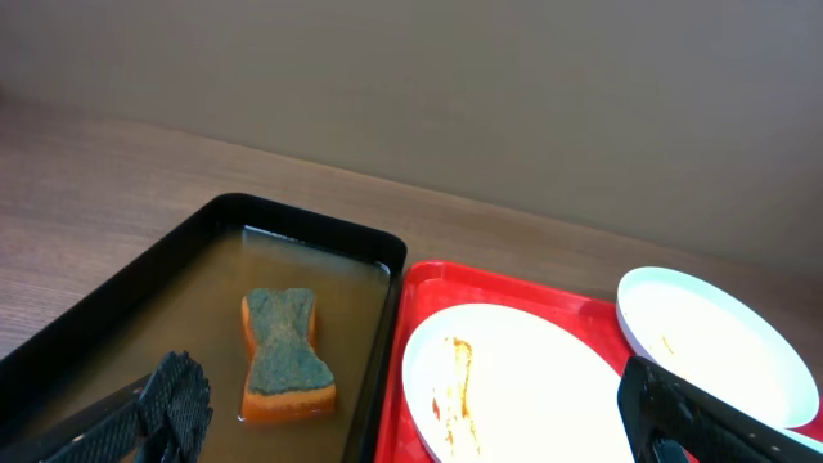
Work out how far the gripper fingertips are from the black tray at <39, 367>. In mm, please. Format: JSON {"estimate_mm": 244}
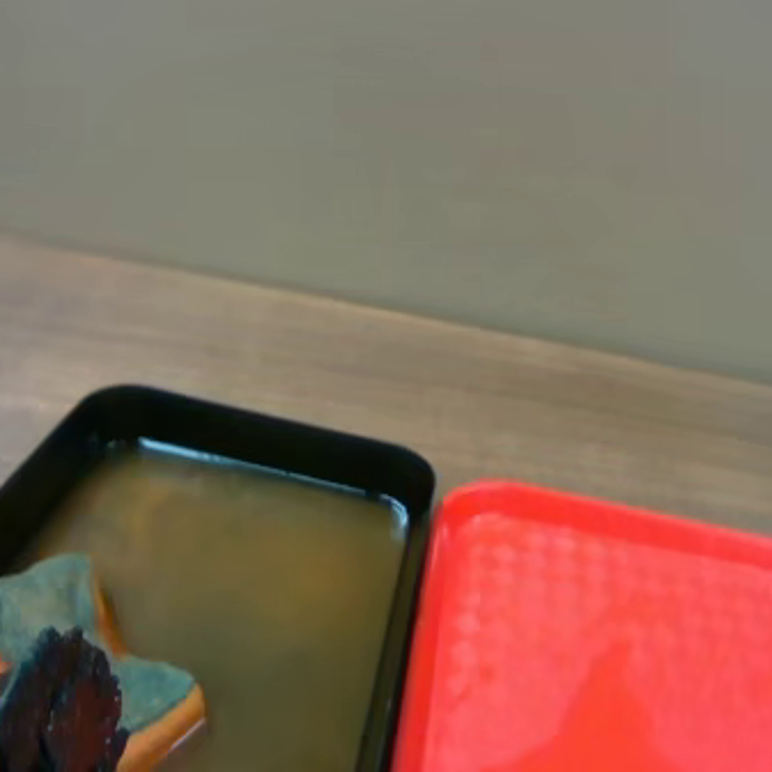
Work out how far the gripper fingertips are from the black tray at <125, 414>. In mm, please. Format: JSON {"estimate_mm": 352}
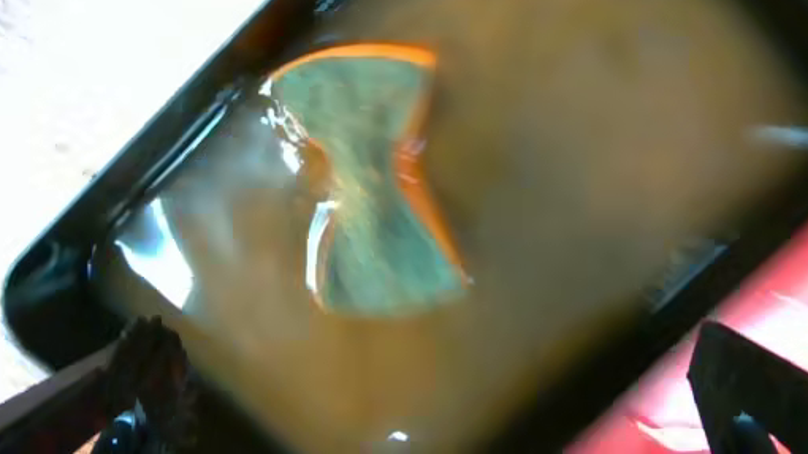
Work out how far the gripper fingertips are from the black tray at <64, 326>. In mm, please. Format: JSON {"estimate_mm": 157}
